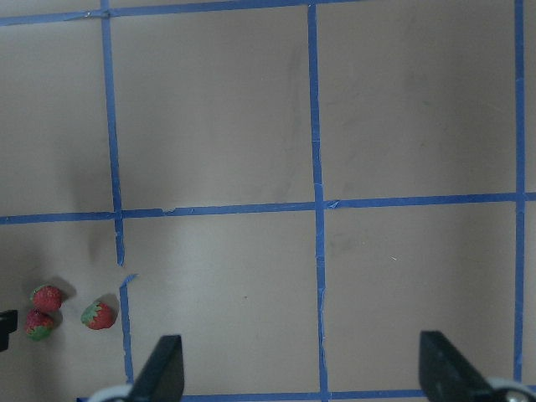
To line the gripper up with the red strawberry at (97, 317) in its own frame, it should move 21.7cm to the left and 10.8cm down.
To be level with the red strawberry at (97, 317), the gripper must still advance 28.4cm.
